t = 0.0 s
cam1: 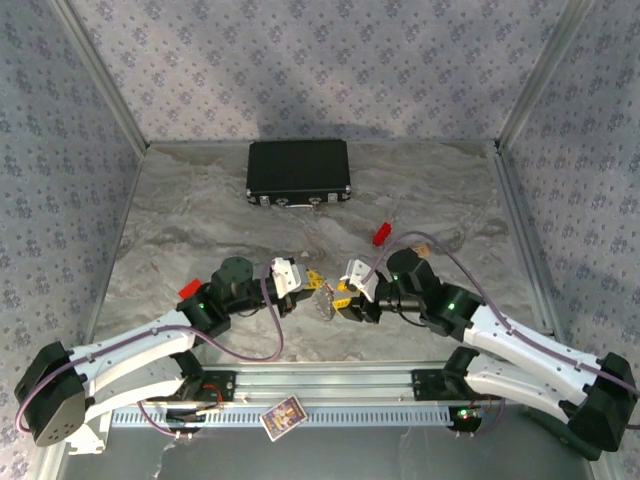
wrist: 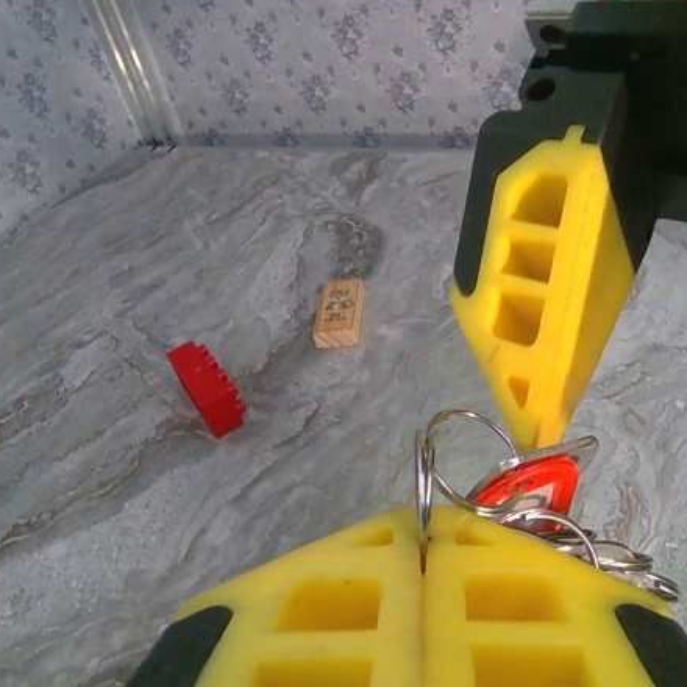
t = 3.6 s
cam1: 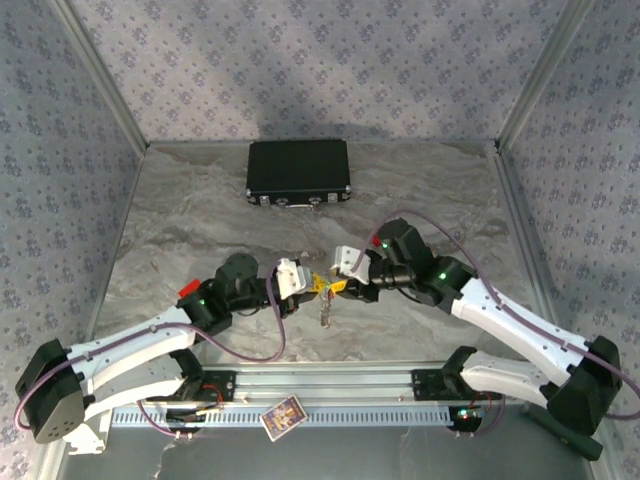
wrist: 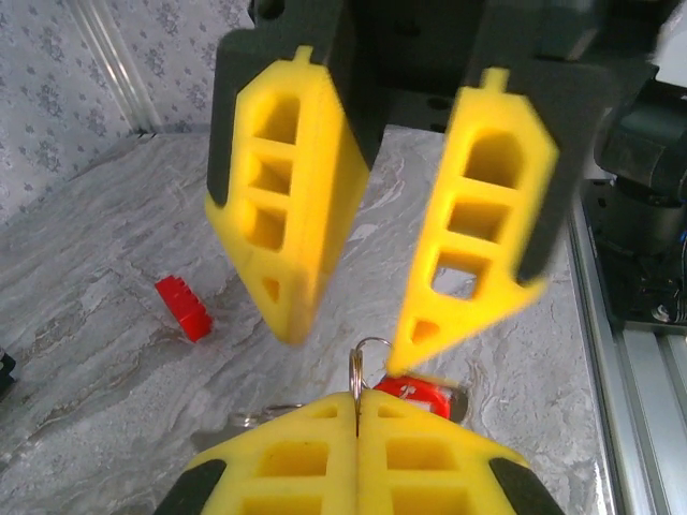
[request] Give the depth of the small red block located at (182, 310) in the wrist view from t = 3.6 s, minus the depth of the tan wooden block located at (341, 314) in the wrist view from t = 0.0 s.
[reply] -7.2 centimeters
